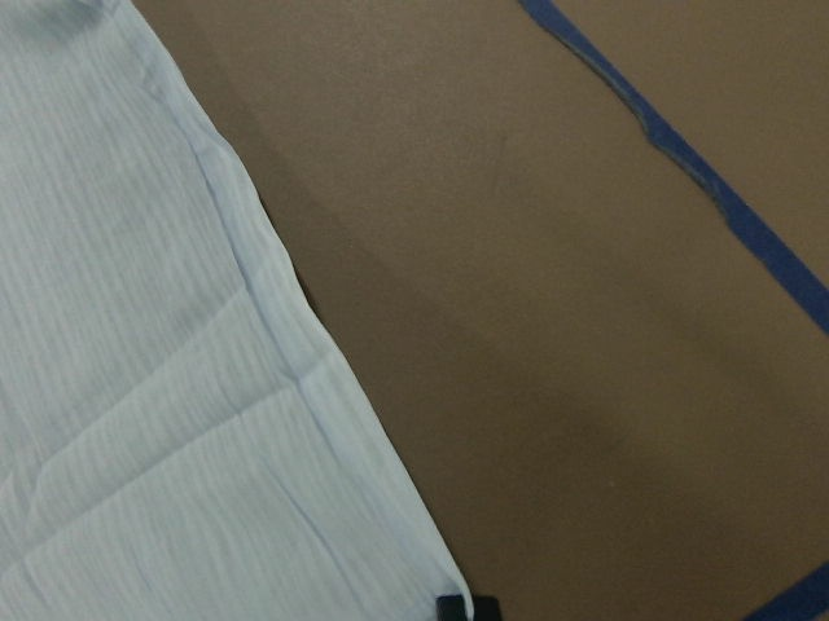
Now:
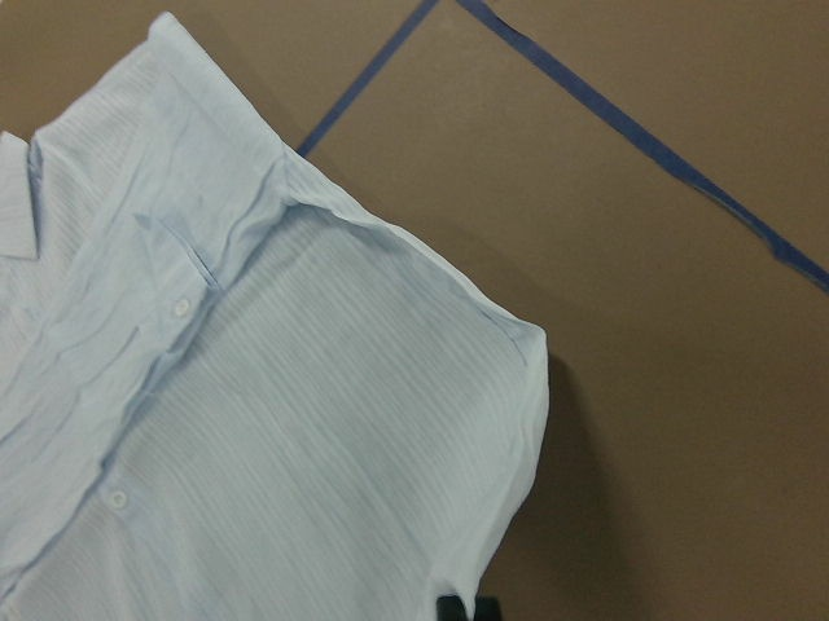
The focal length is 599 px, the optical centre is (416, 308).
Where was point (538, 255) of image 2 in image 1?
[353, 106]
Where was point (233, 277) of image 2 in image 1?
out of view
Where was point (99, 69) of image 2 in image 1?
out of view
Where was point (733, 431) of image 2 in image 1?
[561, 359]
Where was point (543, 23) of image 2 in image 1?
out of view
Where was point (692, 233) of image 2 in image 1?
[552, 99]
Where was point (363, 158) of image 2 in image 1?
out of view
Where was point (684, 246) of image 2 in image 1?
[539, 114]
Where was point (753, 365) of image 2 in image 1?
[600, 274]
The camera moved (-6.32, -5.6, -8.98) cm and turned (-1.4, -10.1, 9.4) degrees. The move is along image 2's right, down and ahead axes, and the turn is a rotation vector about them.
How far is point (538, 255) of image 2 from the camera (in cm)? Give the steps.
Match in image 1: (353, 106)
Lens distortion: small
With the camera's turn undone = (353, 106) rotated by (1.4, 10.1, -9.4) degrees = (425, 96)
Parallax in y = 96 − 255 = -159 px
Pixels from centre = 96 − 308 = -212 px
Depth = (focal length × move down − pixels from centre × move ahead) / parallax = (599 × (-5.6) − (-212) × (-8.98)) / (-159) = (-3354.4 − 1903.76) / (-159) = -5258.16 / (-159) = 33.1 cm
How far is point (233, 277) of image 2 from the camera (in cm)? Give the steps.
Match in image 1: out of view, so can't triangulate
Depth by eye ≈ 40.9 cm
